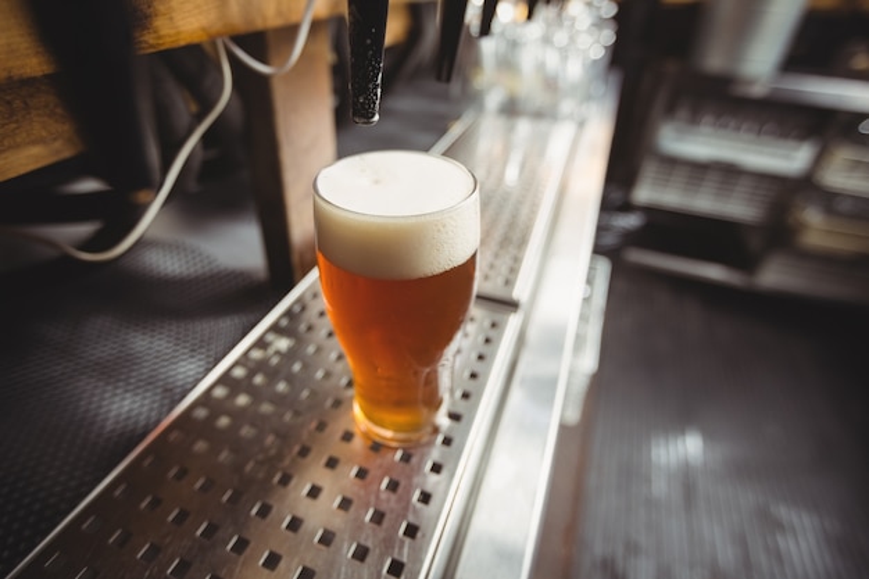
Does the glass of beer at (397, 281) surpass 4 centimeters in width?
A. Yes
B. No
A
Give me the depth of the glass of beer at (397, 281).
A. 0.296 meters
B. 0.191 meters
A
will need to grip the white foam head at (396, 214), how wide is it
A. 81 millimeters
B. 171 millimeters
A
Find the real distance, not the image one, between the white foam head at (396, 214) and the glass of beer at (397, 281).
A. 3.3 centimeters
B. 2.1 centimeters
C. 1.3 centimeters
A
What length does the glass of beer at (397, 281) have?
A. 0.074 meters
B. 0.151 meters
B
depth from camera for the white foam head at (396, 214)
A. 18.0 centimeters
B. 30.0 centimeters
B
